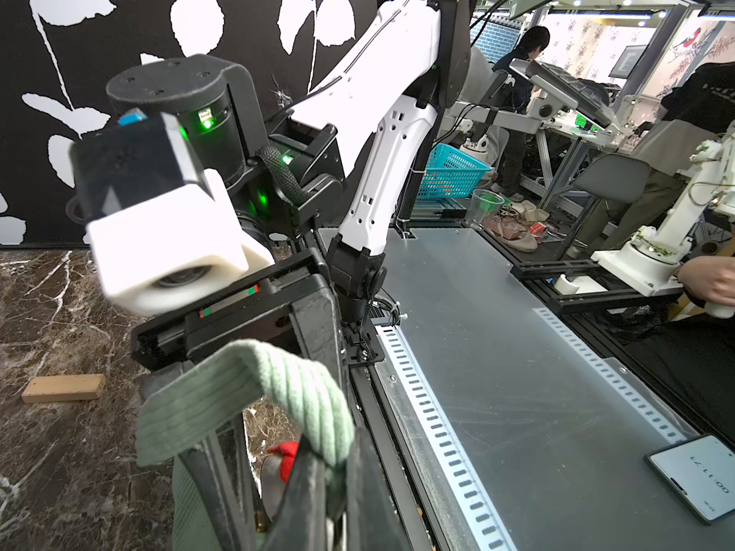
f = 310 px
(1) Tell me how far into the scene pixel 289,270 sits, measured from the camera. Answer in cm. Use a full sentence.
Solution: From the viewpoint of this photo, pixel 289,270 is 15.2 cm away.
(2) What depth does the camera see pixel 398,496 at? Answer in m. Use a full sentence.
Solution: The estimated depth of pixel 398,496 from the camera is 0.362 m.
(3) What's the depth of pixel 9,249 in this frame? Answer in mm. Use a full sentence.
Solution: Seen from the camera, pixel 9,249 lies at a depth of 500 mm.
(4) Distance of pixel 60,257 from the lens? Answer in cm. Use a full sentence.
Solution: Pixel 60,257 sits 50.4 cm from the camera.
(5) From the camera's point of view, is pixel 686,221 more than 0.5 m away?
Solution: yes
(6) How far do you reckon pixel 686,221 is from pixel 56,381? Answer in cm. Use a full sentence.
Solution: The vector from pixel 686,221 to pixel 56,381 has a length of 118.7 cm.
